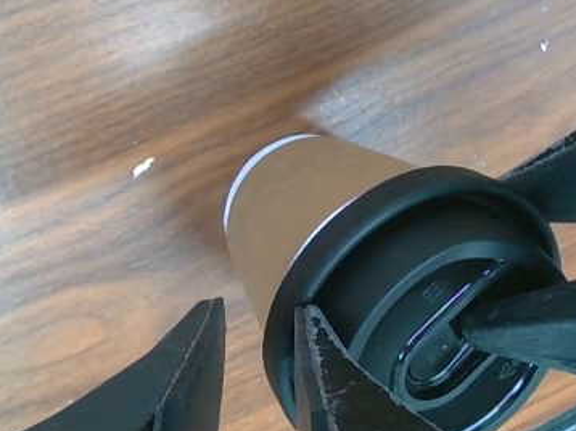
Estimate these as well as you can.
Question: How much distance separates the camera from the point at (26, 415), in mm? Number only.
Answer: 240

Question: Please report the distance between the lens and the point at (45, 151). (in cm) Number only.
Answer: 20.7

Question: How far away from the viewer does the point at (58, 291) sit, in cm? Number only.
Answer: 22.7

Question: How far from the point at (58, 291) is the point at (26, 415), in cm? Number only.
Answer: 5.4

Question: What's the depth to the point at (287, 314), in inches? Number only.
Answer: 5.9

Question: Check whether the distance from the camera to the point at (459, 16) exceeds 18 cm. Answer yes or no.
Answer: yes

